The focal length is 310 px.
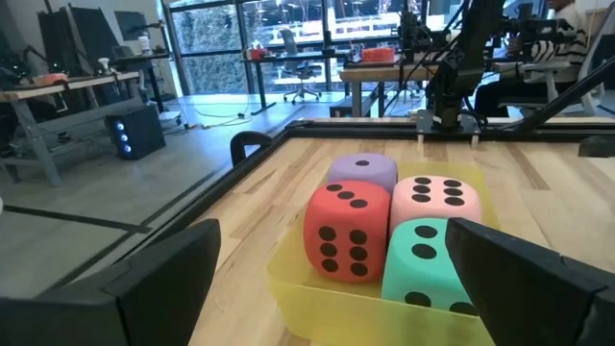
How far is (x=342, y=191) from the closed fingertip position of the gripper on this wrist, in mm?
213

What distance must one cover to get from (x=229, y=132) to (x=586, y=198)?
391.7cm

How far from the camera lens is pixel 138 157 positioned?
3413 mm

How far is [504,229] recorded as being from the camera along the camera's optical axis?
0.374m

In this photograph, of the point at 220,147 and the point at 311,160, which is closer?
the point at 311,160

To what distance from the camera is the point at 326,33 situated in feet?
14.100

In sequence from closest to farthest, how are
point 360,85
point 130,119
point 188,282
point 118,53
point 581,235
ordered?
point 188,282, point 581,235, point 360,85, point 130,119, point 118,53

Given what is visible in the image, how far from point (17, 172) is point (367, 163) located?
4.209m

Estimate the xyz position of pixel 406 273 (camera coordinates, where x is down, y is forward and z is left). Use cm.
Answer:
(6.6, 21.1, -6.6)

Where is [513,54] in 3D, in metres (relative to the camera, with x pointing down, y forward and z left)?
(-0.698, 1.765, -1.167)

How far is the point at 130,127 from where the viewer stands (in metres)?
3.291

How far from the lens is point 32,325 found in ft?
0.137

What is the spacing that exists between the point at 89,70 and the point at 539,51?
4.046 metres

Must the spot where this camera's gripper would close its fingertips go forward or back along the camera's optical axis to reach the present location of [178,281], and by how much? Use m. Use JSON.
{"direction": "back", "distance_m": 0.031}

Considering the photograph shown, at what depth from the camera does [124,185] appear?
9.062 feet

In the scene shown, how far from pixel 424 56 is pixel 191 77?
4.639m

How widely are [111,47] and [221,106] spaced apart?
1.746 metres

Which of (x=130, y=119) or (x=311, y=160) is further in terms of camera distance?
(x=130, y=119)

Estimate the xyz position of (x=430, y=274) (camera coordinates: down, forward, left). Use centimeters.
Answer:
(6.5, 20.4, -8.0)

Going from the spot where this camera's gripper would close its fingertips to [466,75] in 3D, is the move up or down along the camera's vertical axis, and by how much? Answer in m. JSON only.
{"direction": "up", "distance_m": 0.213}

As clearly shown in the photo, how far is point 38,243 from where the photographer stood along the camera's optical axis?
201.6cm

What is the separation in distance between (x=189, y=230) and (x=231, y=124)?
4.331m

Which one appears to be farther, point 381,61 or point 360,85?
point 381,61

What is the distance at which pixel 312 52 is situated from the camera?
4.450 metres

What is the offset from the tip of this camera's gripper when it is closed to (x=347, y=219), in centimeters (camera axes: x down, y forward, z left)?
(2.0, 17.3, -2.4)

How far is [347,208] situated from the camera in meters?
0.290

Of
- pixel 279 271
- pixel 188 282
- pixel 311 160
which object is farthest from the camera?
pixel 311 160
